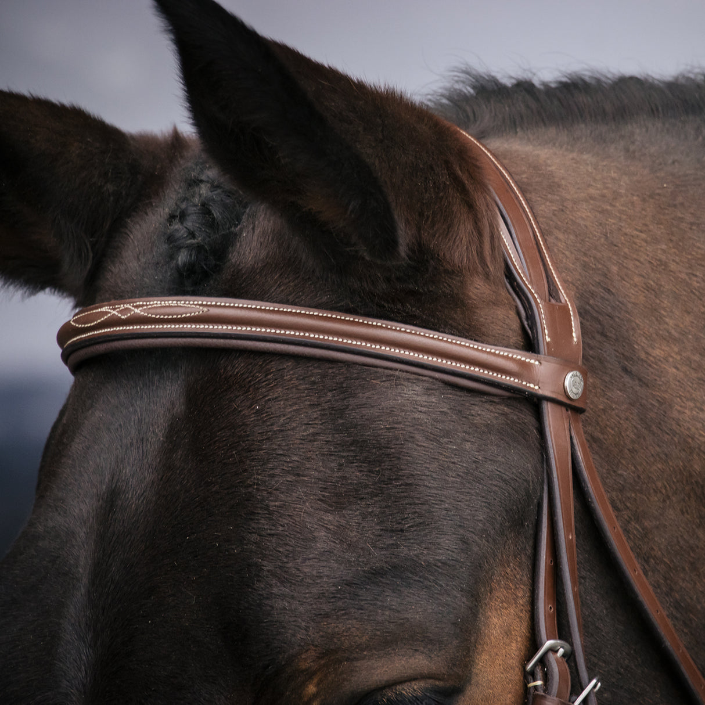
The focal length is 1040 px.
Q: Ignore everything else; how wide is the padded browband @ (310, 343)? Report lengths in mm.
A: 23 millimetres
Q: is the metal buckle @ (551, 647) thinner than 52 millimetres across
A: Yes
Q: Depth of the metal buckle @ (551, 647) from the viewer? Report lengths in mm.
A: 519 millimetres
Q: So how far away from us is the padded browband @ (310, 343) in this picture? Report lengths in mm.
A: 513 millimetres
